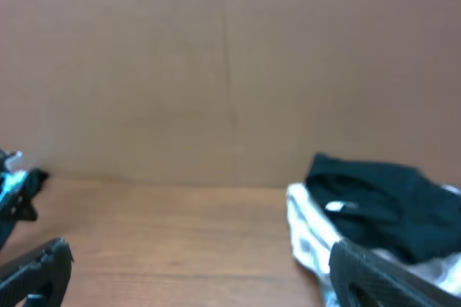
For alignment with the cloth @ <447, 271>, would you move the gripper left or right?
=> It's right for the cloth @ <447, 271>.
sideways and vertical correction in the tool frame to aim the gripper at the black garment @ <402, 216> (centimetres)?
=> It's 26.2 cm right and 15.2 cm down in the gripper's frame.
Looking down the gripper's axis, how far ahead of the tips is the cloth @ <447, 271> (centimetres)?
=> 17.2 cm ahead.
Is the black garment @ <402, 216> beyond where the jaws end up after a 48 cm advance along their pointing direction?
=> No.
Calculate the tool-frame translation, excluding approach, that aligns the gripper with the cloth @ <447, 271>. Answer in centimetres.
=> The in-plane displacement from the gripper axis to the cloth @ <447, 271> amounts to 29.8 cm right and 19.7 cm down.
